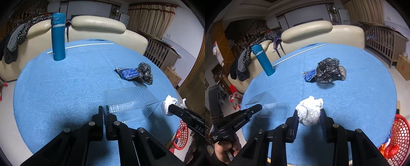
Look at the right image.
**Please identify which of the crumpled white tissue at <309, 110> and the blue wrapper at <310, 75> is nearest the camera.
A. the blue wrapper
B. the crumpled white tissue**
B.

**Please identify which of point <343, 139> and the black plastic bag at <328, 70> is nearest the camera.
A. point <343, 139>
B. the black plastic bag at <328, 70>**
A.

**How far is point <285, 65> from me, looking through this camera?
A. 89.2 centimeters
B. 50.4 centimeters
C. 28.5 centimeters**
B.

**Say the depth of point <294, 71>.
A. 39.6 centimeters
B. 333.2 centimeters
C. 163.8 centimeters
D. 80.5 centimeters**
A.

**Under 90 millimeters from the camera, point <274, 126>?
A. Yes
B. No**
B.

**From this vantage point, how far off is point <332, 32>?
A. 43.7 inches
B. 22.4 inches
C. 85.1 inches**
B.

